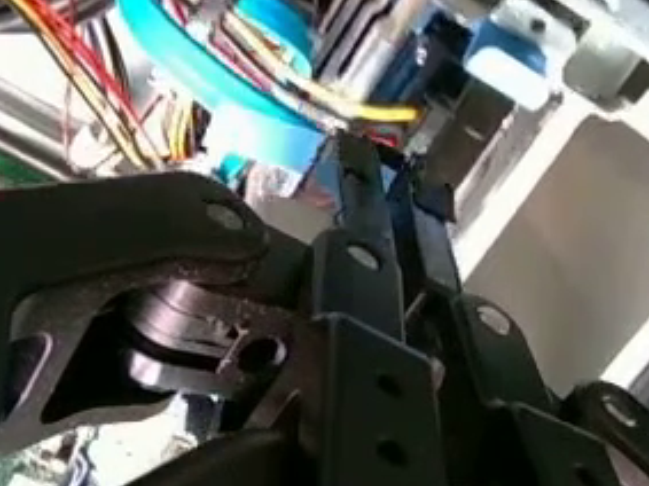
### Please compare the surface at column 546, row 17 and the surface at column 239, row 468 and say which is nearer to the camera. Format: JSON
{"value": "surface at column 239, row 468"}

### From the camera's viewpoint, is the surface at column 643, row 202 closer in than the surface at column 638, row 349? Format: JSON
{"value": false}

### Give me the range from the camera to the surface at column 264, row 255. Use cm. Format: JSON
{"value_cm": 11.4}

### the surface at column 462, row 452 or the surface at column 118, row 170 nearer to camera
Format: JSON
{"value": "surface at column 462, row 452"}

